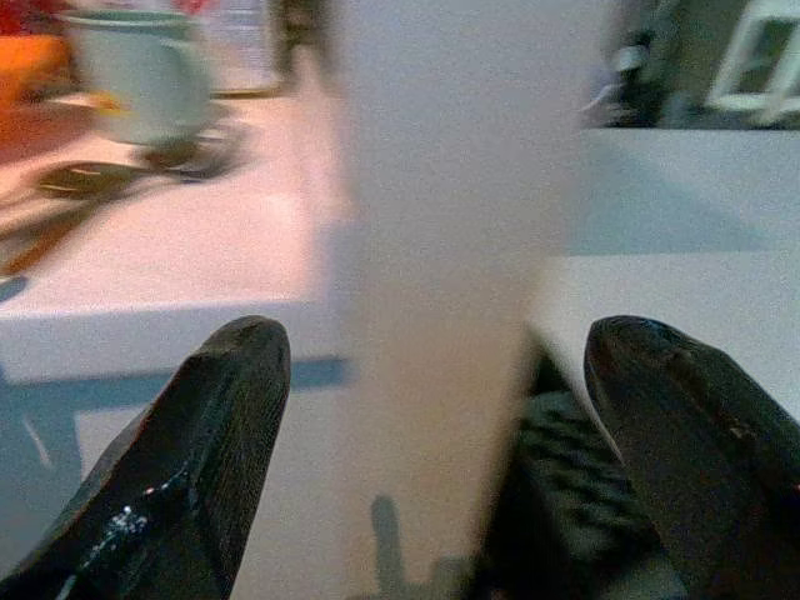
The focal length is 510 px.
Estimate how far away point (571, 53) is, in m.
0.181
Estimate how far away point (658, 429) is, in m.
0.077
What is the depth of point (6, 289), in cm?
21.0
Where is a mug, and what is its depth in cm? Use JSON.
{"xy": [134, 90], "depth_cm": 34.6}
